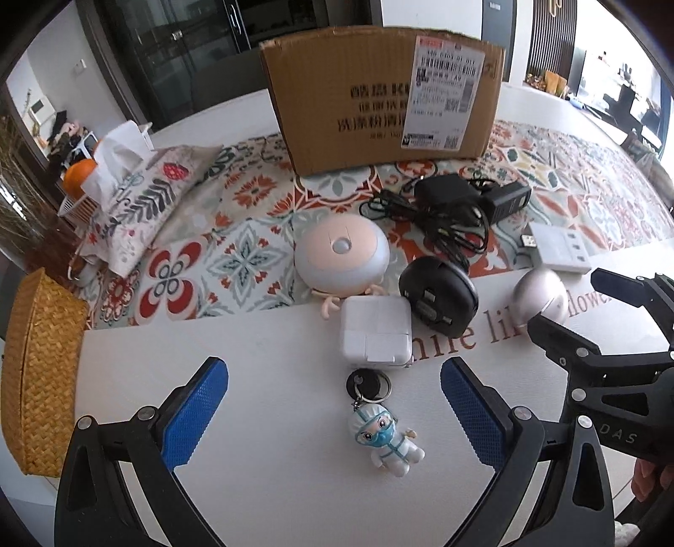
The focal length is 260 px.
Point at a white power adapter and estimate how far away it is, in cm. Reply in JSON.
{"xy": [376, 333], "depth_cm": 15.3}
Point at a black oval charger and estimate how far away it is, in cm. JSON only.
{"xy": [438, 294], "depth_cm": 14.0}
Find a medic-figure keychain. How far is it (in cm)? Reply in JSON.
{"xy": [386, 438], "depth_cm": 12.6}
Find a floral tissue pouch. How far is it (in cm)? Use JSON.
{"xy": [139, 202], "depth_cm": 23.1}
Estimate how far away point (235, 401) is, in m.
0.170
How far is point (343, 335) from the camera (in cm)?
15.6
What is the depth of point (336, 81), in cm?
17.7
